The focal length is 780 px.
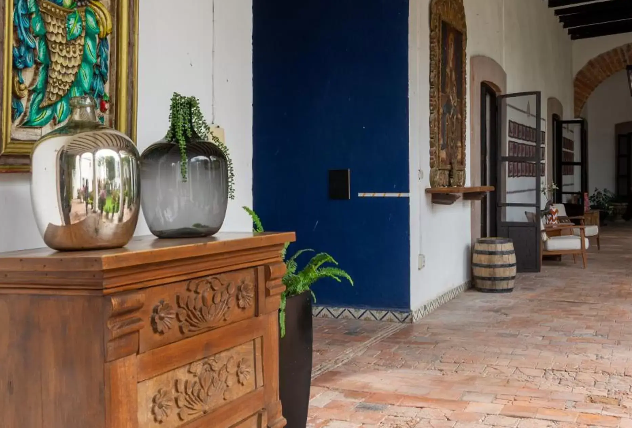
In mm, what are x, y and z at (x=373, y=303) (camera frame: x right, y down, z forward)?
(443, 693, 6089)

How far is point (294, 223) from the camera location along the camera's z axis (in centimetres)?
632

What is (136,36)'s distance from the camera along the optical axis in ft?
9.05

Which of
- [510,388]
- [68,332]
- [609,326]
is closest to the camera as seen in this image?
[68,332]

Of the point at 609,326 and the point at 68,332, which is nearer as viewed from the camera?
the point at 68,332

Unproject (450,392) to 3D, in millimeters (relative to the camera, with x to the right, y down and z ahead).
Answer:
(690, 913, 4052)

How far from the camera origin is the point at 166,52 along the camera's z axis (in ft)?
10.1

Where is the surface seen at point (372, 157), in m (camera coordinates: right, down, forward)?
(0.44, -0.44, 6.02)

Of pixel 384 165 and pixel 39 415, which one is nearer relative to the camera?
pixel 39 415

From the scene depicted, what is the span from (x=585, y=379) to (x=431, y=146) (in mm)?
2582

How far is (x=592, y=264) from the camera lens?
377 inches

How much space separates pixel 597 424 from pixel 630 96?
54.2 ft

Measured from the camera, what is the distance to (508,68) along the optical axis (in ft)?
30.4

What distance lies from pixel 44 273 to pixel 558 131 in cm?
1188

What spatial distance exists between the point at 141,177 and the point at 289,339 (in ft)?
3.52

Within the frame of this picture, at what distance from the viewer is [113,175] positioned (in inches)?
83.0

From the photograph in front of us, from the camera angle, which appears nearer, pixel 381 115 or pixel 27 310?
pixel 27 310

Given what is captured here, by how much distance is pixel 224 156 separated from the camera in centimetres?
250

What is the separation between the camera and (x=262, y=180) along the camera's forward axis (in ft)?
21.0

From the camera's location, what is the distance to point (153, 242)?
2.28 m

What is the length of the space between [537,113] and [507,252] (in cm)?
137

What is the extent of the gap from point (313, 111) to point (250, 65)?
250 cm

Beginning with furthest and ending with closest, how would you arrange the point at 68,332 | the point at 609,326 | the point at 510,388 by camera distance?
the point at 609,326
the point at 510,388
the point at 68,332
